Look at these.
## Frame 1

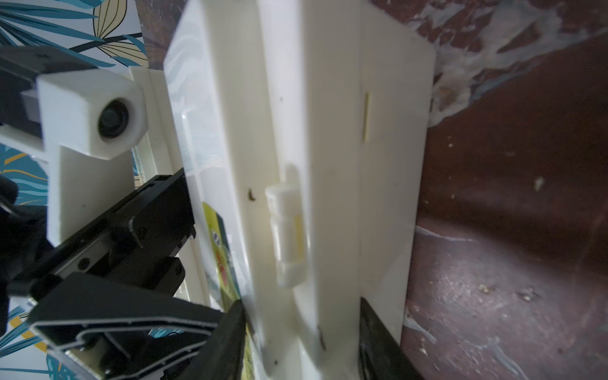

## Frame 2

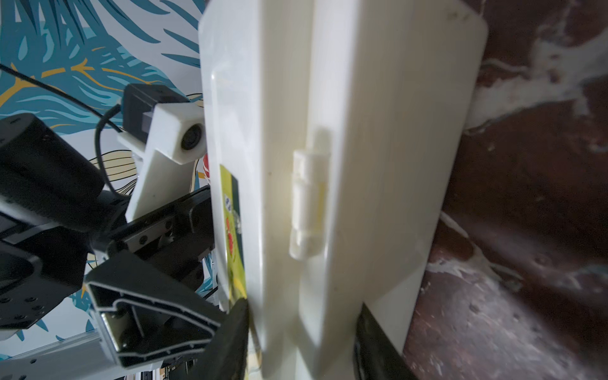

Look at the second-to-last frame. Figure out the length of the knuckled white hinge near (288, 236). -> about 3.3 cm
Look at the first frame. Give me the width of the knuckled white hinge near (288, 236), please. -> about 1.0 cm
